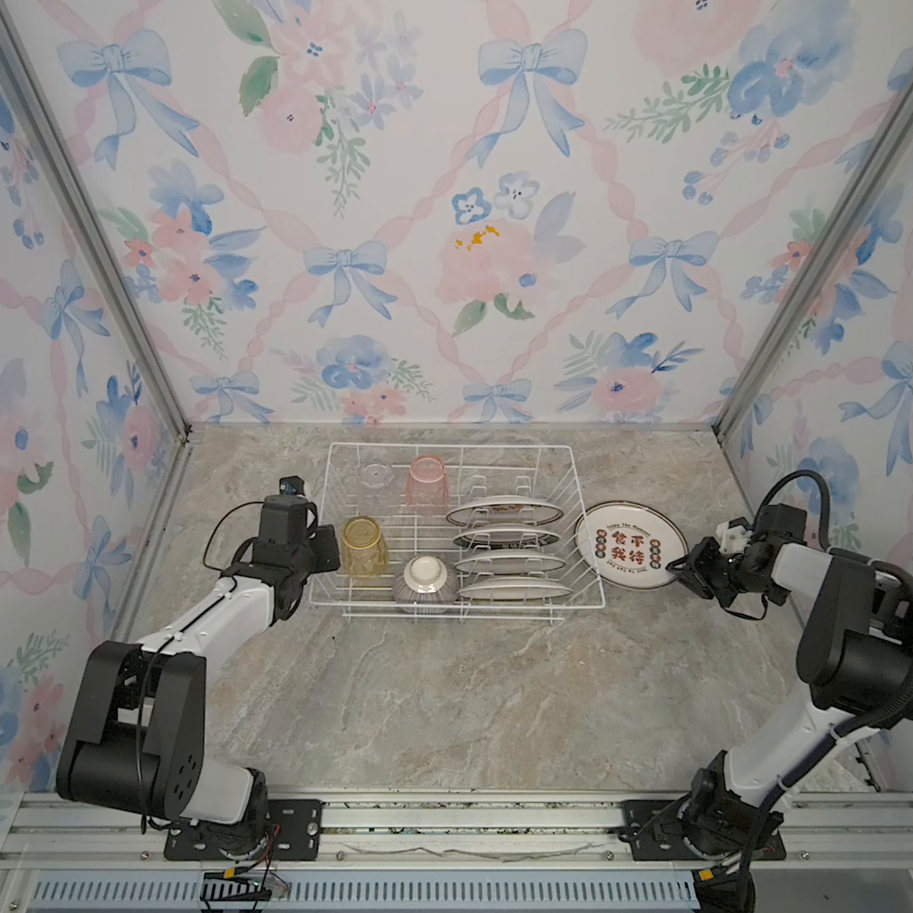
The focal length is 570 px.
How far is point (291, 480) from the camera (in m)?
0.84
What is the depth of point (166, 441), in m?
1.23
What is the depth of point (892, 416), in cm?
82.5
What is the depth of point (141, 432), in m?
1.13
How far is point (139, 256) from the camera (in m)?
0.96
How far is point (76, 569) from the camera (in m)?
0.91
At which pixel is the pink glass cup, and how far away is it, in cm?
(433, 491), 101.8 cm
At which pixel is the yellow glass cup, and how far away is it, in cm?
(365, 555), 92.5 cm
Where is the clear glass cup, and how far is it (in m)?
(380, 470), 1.018 m
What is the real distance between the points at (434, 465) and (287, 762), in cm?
53.0
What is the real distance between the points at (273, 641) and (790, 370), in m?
1.05
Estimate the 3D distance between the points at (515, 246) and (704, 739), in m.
0.83
